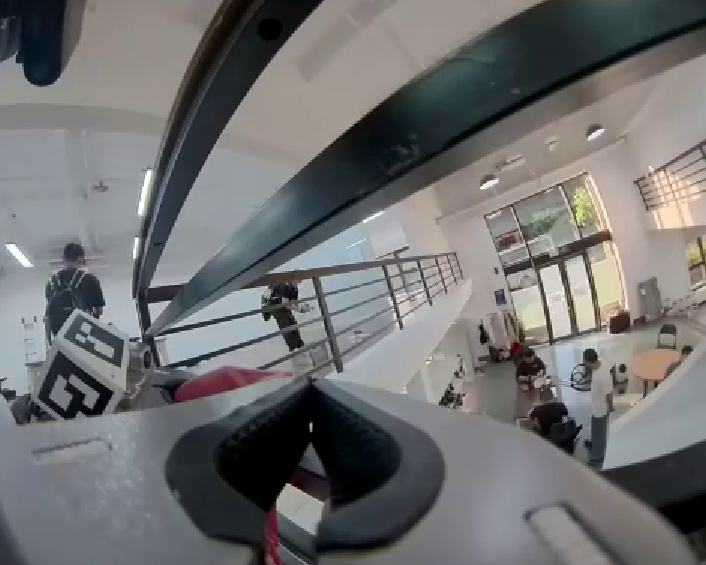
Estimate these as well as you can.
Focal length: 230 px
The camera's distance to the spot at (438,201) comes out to 6.53 m.
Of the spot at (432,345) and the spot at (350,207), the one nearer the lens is the spot at (350,207).
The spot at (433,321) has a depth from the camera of 3.11 m.
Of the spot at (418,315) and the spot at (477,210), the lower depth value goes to the spot at (418,315).
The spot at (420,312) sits 3.41 m from the camera.
